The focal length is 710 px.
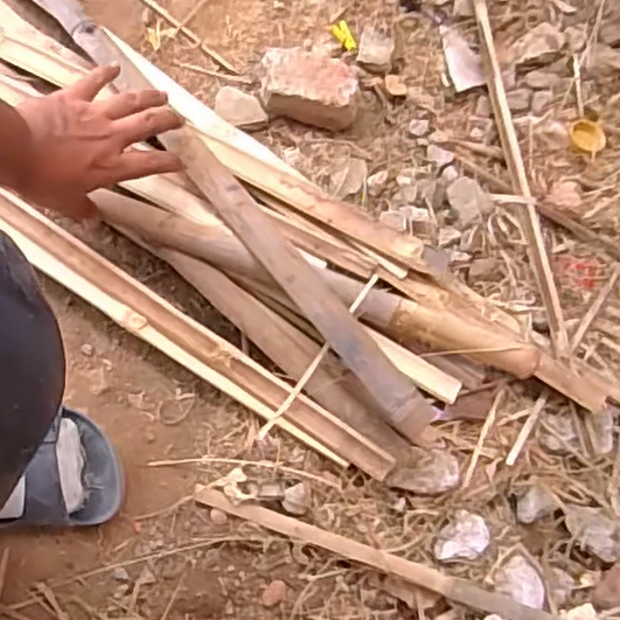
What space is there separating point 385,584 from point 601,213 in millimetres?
444

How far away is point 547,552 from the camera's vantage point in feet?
2.333

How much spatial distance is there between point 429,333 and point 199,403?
229 millimetres

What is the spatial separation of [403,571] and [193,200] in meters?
0.397

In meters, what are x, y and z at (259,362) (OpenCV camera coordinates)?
(-0.051, 0.050, 0.666)

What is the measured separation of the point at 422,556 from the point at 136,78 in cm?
53.8

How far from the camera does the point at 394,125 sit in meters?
0.798

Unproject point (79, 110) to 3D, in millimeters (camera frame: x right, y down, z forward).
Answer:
(-194, -167, 572)

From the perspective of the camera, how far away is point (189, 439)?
67.6 cm

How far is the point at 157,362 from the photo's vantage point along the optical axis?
690 mm

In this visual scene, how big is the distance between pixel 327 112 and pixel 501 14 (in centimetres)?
26.4

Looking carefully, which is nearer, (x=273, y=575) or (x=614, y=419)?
(x=273, y=575)

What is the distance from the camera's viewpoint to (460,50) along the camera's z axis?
2.729ft

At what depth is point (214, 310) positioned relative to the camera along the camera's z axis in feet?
2.307

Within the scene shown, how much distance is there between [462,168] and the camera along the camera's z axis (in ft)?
2.577

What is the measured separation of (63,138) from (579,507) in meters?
0.582

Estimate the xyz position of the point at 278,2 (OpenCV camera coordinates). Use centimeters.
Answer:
(-4.1, -35.5, 82.1)

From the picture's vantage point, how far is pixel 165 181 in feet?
2.210

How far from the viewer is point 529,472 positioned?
70.2 cm
